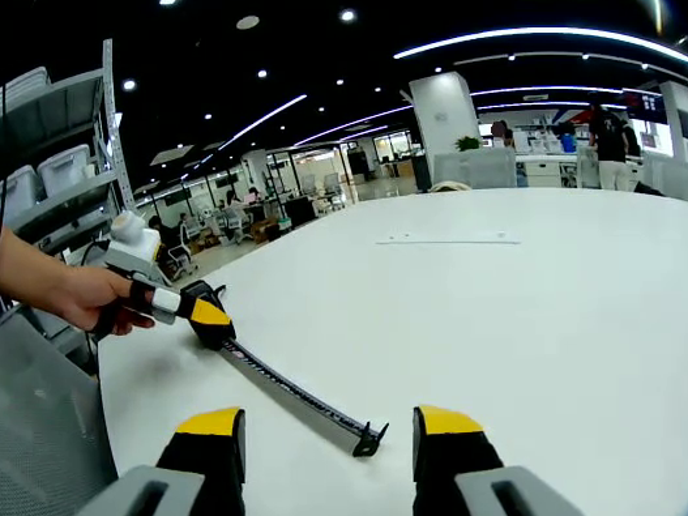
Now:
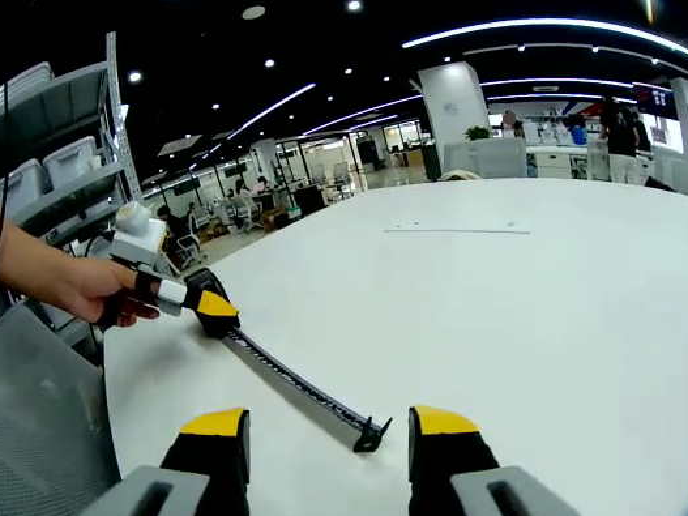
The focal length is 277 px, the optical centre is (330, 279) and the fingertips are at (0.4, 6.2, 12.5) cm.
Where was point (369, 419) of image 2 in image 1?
[367, 425]
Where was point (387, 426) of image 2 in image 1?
[384, 431]
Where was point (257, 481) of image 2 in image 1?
[254, 483]
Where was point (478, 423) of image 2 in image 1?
[481, 423]
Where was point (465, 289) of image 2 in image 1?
[459, 299]
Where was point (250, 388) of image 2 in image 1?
[247, 398]
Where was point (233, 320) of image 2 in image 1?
[227, 330]
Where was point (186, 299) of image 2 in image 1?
[179, 308]
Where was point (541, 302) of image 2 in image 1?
[534, 310]
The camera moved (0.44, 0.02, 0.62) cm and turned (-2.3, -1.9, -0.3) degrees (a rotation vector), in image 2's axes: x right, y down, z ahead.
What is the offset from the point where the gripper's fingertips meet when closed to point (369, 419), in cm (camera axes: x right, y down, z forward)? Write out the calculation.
In image 1: (367, 425)
Lens distortion: too large to triangulate
Depth by eye ≈ 14.8 cm
Right of the camera ≈ 2.4 cm
Down from the camera ≈ 8.3 cm
Offset = (right, down, depth) - fingertips = (2.4, 8.3, 14.8) - (0.4, 6.2, 12.5) = (2.0, 2.1, 2.3) cm
Between the fingers? no
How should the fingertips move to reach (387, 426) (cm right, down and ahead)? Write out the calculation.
In image 1: (384, 431)
Lens distortion: too large to triangulate
Depth by eye ≈ 15.4 cm
Right of the camera ≈ 3.6 cm
Down from the camera ≈ 9.2 cm
Offset = (right, down, depth) - fingertips = (3.6, 9.2, 15.4) - (0.4, 6.2, 12.5) = (3.2, 3.0, 2.9) cm
Between the fingers? no
